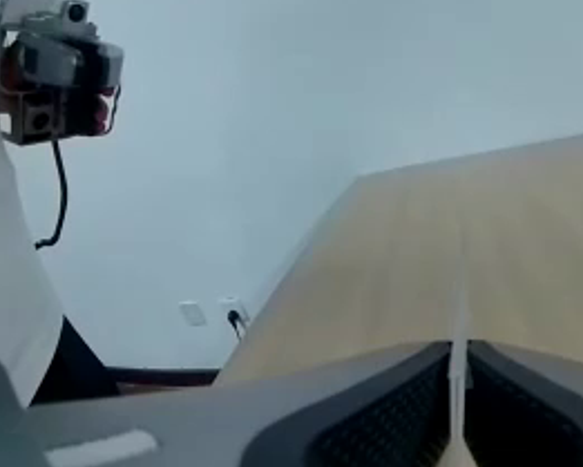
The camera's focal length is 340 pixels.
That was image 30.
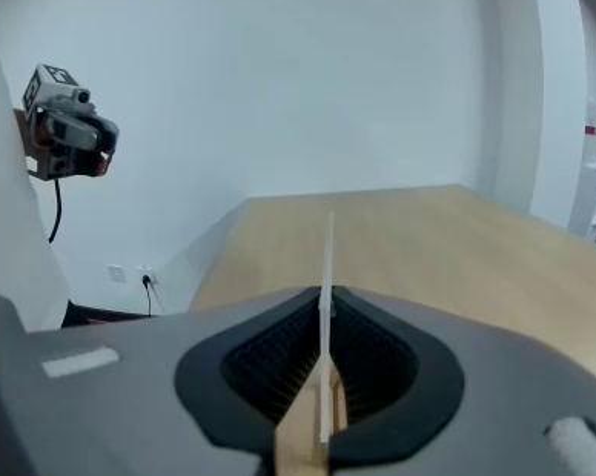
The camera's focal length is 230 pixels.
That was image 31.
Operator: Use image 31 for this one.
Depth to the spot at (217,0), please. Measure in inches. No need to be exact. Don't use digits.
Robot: Twenty-three inches.
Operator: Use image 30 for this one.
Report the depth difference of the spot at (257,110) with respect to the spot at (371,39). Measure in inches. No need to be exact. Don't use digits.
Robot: Eight inches.
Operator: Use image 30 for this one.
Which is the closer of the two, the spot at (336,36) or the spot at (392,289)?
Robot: The spot at (392,289).
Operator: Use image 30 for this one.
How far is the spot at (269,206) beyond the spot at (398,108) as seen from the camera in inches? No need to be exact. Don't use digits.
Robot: Eleven inches.
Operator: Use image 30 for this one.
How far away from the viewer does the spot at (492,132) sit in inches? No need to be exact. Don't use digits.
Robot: Thirty inches.
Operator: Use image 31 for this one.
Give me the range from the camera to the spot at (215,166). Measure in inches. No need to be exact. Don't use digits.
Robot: Thirty-six inches.
